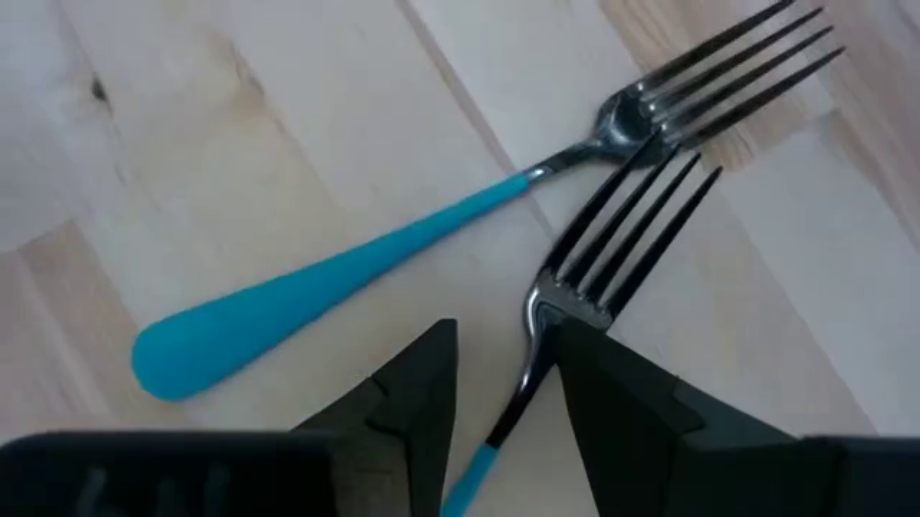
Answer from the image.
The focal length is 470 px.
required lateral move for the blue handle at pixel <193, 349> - left
